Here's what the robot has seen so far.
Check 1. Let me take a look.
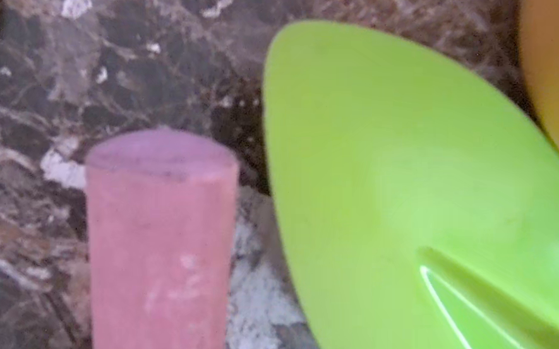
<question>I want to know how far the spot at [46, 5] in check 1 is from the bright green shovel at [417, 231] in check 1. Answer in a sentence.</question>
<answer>My estimate is 0.092 meters.</answer>
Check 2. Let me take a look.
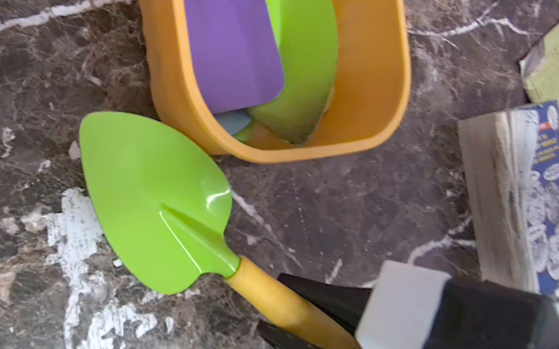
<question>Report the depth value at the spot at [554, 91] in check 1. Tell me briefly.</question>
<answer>Looks like 0.108 meters.</answer>
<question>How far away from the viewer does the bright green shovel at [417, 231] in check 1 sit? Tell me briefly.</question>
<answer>Depth: 0.104 meters.</answer>
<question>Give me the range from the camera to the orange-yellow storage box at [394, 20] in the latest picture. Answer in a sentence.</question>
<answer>I'd estimate 0.298 meters.</answer>
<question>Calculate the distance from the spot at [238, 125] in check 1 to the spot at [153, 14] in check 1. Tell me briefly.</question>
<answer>0.030 meters or so.</answer>
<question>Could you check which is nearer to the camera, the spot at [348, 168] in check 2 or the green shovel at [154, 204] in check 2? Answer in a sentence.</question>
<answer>Pretty sure it's the green shovel at [154, 204] in check 2.</answer>
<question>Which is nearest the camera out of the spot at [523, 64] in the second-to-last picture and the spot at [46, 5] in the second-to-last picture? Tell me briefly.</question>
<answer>Looks like the spot at [46, 5] in the second-to-last picture.</answer>
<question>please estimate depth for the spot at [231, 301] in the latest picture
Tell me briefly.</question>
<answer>Looks like 0.280 meters.</answer>
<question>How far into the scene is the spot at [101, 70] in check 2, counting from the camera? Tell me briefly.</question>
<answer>Roughly 0.231 meters.</answer>
